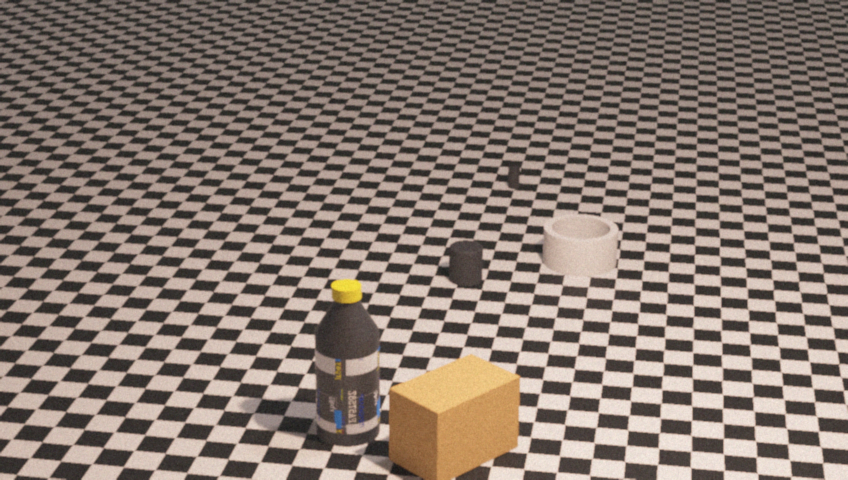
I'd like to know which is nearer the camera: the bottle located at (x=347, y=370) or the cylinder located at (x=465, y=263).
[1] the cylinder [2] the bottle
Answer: [2] the bottle
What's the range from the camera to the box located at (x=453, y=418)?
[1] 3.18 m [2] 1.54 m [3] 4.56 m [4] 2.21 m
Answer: [2] 1.54 m
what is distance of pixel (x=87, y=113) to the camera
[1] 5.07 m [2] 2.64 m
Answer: [2] 2.64 m
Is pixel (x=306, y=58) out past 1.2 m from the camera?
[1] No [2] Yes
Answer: [2] Yes
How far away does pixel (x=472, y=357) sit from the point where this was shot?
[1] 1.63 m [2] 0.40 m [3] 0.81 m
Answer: [1] 1.63 m
